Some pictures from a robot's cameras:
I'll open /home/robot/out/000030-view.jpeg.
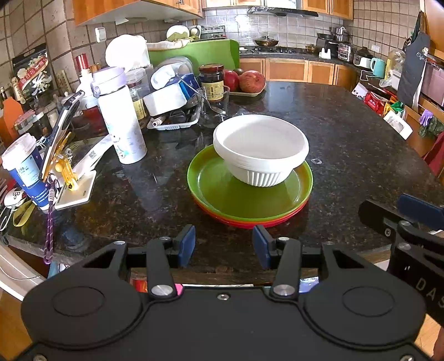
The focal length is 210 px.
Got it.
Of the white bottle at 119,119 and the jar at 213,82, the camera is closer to the white bottle.
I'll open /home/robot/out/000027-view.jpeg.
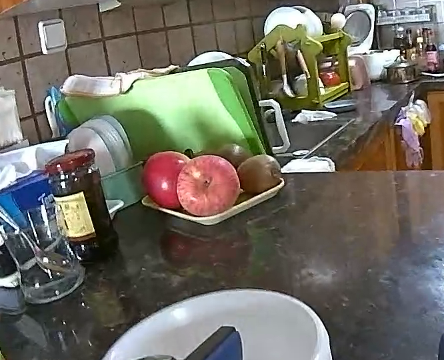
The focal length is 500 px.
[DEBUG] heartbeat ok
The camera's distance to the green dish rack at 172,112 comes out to 32.8in.
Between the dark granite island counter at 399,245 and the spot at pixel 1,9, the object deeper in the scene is the spot at pixel 1,9.
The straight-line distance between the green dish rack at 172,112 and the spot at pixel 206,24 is 44.9in.
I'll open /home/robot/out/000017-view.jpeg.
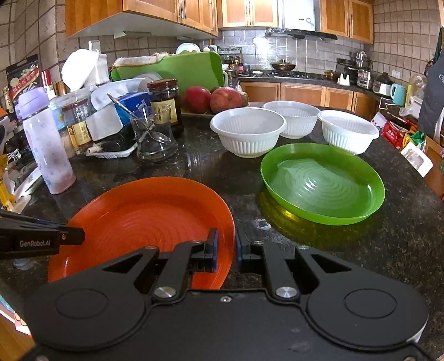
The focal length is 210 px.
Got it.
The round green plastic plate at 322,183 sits 11.1in from the camera.
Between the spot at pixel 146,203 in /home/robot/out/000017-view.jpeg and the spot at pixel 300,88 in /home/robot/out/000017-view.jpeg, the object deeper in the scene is the spot at pixel 300,88 in /home/robot/out/000017-view.jpeg.
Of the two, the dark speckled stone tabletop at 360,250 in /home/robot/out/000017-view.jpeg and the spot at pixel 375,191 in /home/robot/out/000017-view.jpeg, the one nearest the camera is the dark speckled stone tabletop at 360,250 in /home/robot/out/000017-view.jpeg.
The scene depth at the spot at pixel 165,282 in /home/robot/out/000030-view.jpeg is 2.5in.
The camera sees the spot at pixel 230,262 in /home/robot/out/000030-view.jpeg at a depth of 9.2in.
